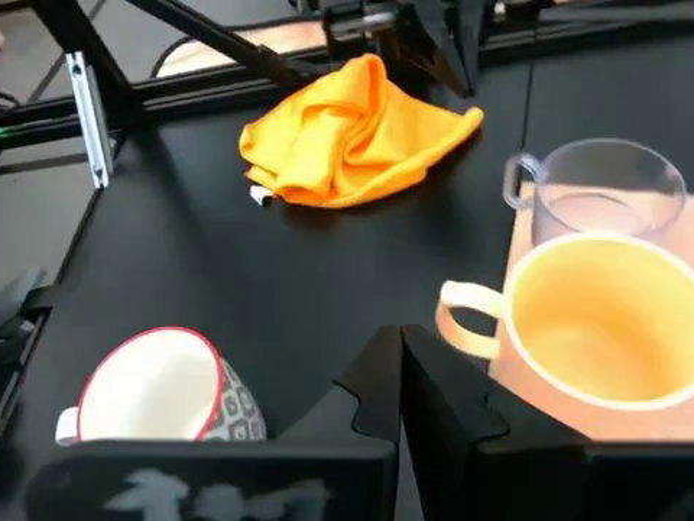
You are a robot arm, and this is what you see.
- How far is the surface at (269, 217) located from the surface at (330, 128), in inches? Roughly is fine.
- 4 inches.
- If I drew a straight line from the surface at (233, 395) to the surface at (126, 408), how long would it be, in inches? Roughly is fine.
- 2 inches.
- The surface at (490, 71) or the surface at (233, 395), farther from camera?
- The surface at (490, 71).
